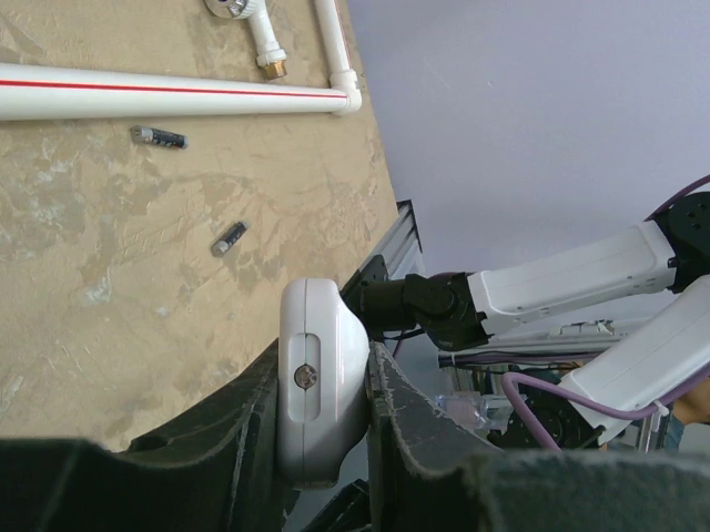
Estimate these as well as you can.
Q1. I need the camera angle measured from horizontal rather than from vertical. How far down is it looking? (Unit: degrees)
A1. approx. 24 deg

